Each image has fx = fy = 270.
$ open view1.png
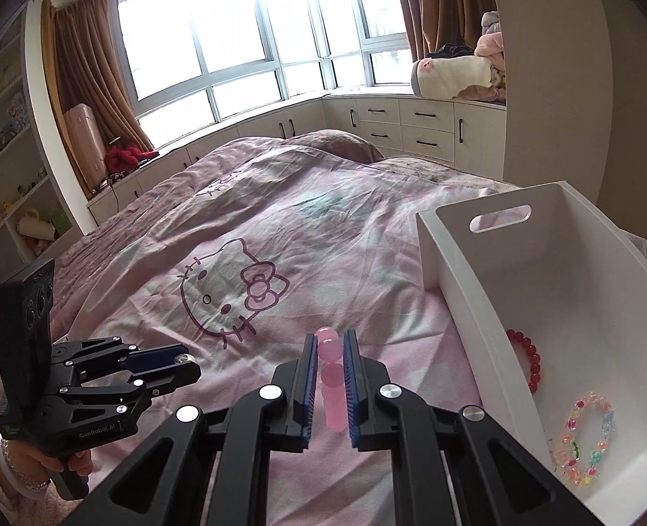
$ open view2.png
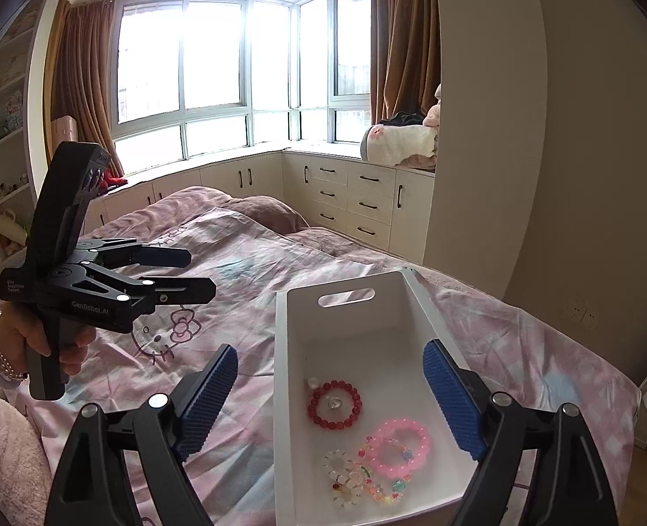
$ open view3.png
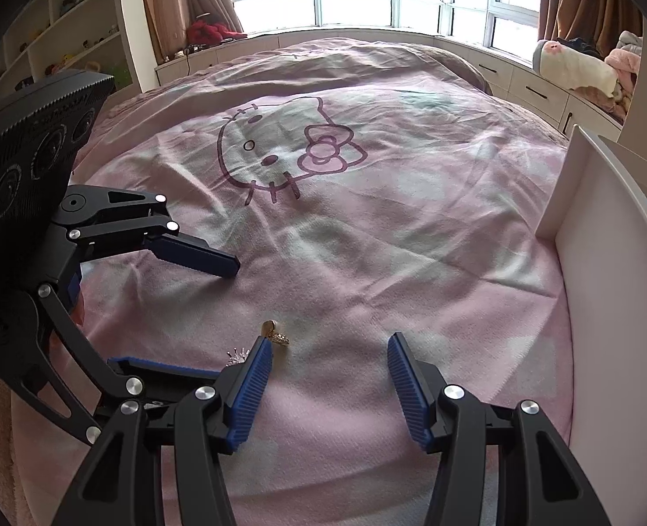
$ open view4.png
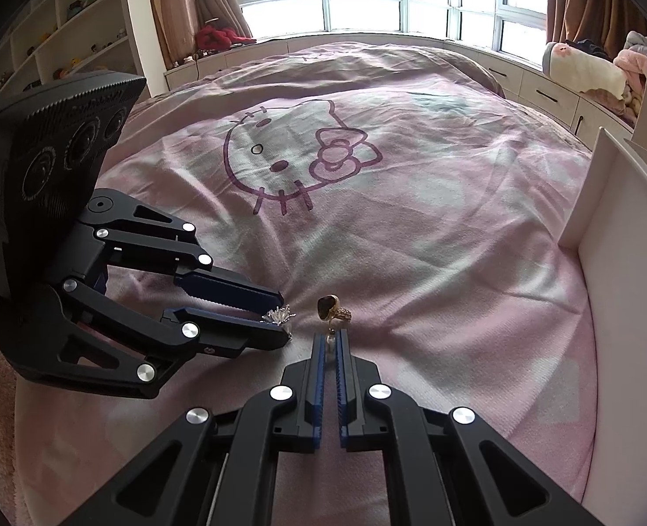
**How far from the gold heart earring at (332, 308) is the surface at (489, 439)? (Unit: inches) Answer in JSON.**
{"result_in": 3.7}

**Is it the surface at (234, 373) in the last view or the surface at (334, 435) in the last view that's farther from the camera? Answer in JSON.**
{"result": "surface at (234, 373) in the last view"}

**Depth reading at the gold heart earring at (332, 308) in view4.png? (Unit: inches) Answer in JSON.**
{"result_in": 5.1}

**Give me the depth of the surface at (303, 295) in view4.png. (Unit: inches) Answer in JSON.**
{"result_in": 5.6}

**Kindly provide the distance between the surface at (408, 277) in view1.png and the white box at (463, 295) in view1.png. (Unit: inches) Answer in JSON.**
{"result_in": 5.7}

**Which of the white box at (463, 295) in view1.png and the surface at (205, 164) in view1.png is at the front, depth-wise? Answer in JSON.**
{"result": "white box at (463, 295) in view1.png"}

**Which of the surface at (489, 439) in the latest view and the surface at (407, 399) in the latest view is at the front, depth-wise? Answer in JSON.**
{"result": "surface at (489, 439) in the latest view"}

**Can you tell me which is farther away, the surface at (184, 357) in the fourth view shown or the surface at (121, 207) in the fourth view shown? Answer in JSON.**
{"result": "surface at (121, 207) in the fourth view shown"}

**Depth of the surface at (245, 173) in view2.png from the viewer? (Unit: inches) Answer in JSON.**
{"result_in": 74.7}

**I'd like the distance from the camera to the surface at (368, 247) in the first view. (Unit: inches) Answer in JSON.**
{"result_in": 13.4}

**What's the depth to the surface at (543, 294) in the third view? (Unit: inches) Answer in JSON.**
{"result_in": 5.0}

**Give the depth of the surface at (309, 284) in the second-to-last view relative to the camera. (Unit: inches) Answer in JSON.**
{"result_in": 6.0}

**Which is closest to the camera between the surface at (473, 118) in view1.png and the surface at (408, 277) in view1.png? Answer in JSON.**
{"result": "surface at (408, 277) in view1.png"}

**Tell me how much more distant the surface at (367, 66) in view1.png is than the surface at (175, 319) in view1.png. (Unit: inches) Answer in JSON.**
{"result_in": 62.4}

